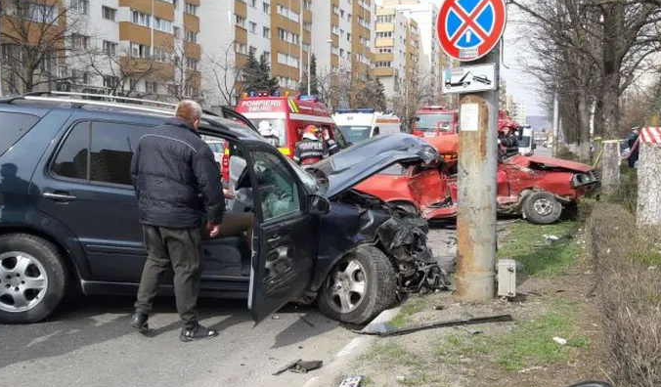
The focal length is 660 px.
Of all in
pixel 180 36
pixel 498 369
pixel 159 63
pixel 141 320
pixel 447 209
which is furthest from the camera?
pixel 180 36

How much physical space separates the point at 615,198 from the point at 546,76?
1056 inches

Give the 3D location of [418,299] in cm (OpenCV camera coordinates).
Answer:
(81, 98, 619)

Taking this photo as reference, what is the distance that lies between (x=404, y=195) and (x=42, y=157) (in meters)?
6.97

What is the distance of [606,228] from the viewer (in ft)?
25.4

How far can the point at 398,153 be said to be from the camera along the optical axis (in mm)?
7431

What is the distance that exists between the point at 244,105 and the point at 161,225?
12219 mm

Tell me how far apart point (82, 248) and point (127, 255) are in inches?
14.5

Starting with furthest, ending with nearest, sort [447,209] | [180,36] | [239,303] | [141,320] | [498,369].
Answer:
[180,36] > [447,209] > [239,303] > [141,320] > [498,369]

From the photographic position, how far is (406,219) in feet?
22.1

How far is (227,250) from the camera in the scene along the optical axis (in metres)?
5.61

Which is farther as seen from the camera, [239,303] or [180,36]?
[180,36]

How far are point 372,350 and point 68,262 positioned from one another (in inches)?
105

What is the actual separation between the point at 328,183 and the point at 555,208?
6705 mm

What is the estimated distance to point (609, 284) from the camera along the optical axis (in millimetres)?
4454

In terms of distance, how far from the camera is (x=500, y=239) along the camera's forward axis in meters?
10.3

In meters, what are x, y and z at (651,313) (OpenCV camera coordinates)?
(1.61, 0.60, 3.40)

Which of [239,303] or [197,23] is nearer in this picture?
[239,303]

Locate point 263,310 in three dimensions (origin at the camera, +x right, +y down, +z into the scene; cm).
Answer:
(-48, 83, 472)

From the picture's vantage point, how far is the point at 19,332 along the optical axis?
5232 millimetres

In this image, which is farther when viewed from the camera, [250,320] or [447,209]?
[447,209]

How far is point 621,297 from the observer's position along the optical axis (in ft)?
13.0

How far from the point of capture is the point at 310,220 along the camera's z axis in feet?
18.1
